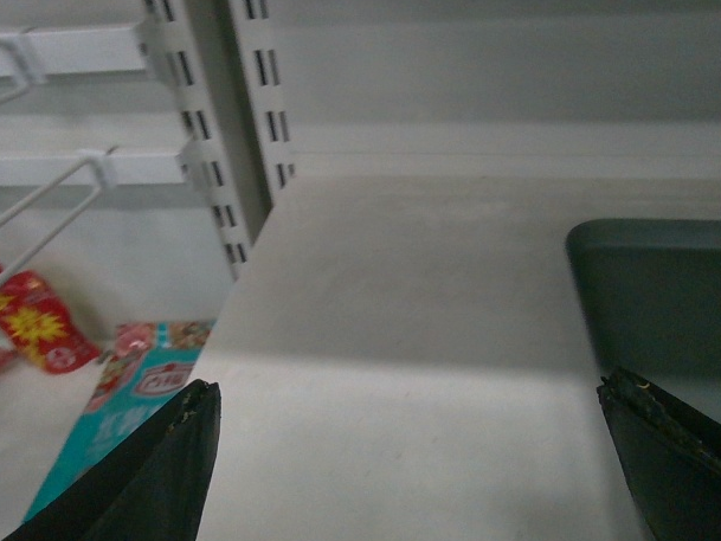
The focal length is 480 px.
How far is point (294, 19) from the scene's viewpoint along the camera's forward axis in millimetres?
362

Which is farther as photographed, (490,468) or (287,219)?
(287,219)

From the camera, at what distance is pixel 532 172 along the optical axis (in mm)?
409

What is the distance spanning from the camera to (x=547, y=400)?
245mm

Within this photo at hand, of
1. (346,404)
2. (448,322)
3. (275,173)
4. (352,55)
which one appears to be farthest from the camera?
(275,173)

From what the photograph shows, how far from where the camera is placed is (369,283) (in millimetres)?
326

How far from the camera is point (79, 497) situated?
0.215 feet

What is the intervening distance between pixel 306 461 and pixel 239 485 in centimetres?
3.3

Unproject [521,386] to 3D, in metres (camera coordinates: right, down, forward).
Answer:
(0.086, 0.062, 0.253)

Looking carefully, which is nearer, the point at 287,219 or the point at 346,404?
the point at 346,404

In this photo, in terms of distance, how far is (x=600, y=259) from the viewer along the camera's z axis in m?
0.32

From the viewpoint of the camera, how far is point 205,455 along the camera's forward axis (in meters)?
0.10

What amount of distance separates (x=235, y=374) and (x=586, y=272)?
230 millimetres

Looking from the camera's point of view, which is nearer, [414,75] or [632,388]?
[632,388]

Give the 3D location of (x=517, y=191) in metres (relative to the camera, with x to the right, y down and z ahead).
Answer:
(0.130, -0.066, 0.396)

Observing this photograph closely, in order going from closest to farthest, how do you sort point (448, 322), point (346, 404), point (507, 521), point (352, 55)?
point (507, 521)
point (346, 404)
point (448, 322)
point (352, 55)

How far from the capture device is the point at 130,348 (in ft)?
1.91

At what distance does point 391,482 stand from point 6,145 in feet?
1.47

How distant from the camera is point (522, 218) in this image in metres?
0.37

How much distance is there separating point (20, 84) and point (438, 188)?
0.34 meters

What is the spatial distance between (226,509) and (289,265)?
175 mm

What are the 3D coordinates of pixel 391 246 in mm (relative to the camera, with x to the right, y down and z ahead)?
(22, -18, 354)

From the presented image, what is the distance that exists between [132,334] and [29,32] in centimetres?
35.0
